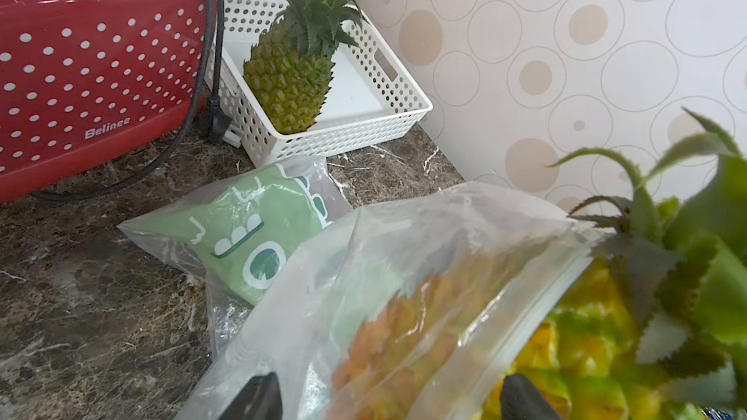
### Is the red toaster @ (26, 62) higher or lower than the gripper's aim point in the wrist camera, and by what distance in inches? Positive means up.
1.5

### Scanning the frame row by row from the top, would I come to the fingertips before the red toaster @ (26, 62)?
no

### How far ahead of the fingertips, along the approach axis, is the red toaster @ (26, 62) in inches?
7.9

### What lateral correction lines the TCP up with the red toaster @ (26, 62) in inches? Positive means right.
-9.7

